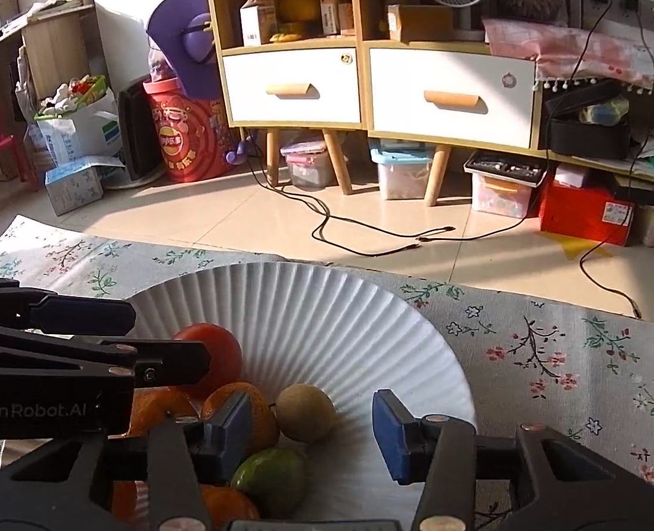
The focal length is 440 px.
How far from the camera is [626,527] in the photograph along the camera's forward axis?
4.6 cm

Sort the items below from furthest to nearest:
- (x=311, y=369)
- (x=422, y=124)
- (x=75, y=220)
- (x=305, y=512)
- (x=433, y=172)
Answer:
(x=75, y=220)
(x=433, y=172)
(x=422, y=124)
(x=311, y=369)
(x=305, y=512)

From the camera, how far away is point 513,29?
0.781 metres

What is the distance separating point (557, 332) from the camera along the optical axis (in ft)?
0.751

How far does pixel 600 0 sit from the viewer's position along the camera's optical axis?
785 millimetres

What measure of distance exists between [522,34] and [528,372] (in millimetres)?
832

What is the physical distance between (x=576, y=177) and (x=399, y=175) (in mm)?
430

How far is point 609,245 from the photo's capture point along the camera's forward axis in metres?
0.873

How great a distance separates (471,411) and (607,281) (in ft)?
2.661

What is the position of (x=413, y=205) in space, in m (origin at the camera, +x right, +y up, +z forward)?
(0.214, 0.150, 1.075)

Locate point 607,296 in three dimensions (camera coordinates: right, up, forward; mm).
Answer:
(551, -50, 739)

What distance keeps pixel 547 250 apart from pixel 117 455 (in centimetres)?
96.0

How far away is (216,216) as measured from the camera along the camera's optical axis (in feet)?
3.664

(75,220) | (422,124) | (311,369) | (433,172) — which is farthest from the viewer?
(75,220)

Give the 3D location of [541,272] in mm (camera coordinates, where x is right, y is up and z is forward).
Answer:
(434, -9, 819)

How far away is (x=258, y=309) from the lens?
234 mm

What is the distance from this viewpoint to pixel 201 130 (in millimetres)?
1245

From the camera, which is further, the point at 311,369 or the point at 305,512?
the point at 311,369

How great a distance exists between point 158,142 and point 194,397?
133.0 cm

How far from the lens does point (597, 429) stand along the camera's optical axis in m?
0.173

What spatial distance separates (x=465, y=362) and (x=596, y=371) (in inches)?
2.95

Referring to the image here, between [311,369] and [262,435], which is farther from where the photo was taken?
[311,369]
